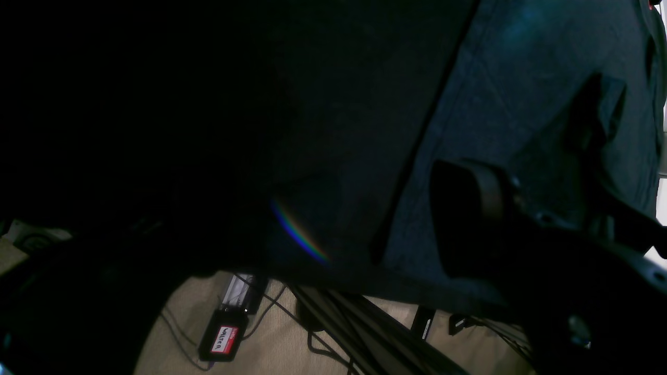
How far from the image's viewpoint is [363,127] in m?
0.154

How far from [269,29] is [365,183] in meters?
0.088

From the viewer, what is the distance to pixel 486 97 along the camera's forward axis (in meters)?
0.210

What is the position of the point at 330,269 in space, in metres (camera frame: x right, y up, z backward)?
(-0.005, -0.043, -0.155)

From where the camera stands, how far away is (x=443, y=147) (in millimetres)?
190

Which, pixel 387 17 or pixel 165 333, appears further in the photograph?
pixel 165 333

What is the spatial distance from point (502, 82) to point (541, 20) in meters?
0.082

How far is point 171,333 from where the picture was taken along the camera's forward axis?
2.506 feet

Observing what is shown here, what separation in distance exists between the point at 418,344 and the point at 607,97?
0.354 metres

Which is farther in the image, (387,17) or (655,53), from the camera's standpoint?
(655,53)

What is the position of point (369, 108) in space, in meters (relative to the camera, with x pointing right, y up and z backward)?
(0.017, 0.045, -0.154)

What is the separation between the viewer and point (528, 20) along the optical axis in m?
0.229

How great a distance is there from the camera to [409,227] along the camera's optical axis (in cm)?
18.1

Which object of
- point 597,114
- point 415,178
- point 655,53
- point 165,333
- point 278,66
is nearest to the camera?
point 278,66

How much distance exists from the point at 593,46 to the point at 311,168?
36.4cm

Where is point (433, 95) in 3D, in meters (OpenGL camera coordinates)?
(0.060, 0.060, -0.179)

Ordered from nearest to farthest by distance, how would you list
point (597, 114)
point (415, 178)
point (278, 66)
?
1. point (278, 66)
2. point (415, 178)
3. point (597, 114)

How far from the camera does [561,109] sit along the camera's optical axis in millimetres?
280

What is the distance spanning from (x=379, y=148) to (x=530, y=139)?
178mm

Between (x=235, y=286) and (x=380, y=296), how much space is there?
0.736 meters

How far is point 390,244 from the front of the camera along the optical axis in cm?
17.3

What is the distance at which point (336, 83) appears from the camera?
0.141 m

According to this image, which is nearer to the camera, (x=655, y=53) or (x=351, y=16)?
(x=351, y=16)
